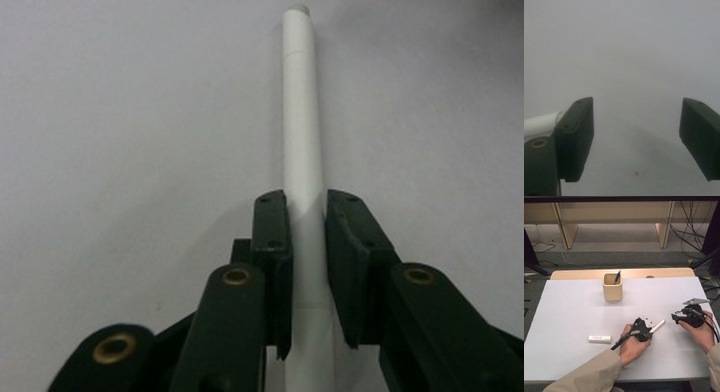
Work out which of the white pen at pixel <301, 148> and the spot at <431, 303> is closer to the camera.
The spot at <431, 303>
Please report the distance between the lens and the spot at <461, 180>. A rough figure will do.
120 mm
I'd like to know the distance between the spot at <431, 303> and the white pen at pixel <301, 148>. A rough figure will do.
55 mm
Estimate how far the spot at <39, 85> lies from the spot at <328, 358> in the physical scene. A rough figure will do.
153 mm
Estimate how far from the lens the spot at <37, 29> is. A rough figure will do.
166 mm
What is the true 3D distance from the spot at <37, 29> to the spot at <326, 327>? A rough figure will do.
180 mm
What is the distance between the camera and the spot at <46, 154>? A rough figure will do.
135 mm
